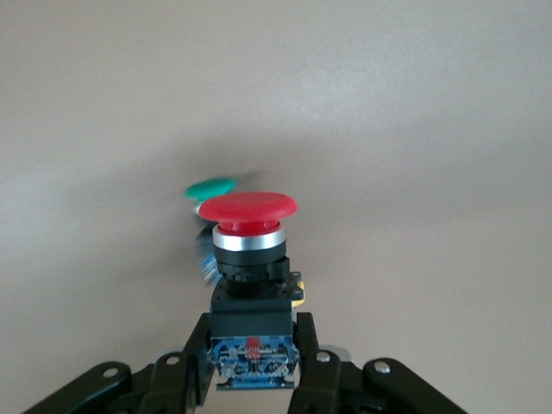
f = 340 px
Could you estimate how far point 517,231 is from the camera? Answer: about 276 mm
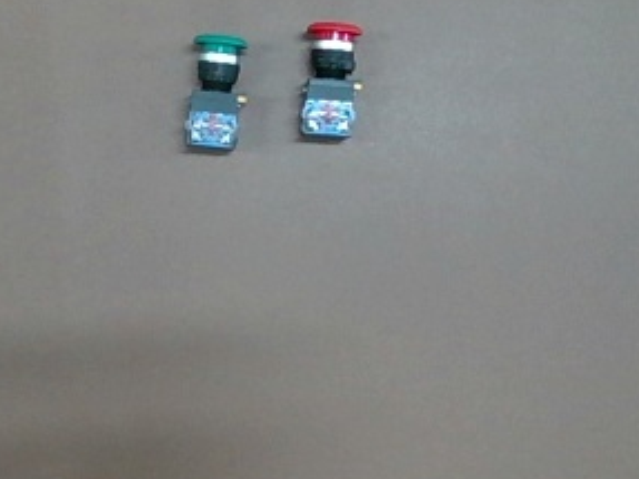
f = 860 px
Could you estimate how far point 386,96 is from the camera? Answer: about 633 mm
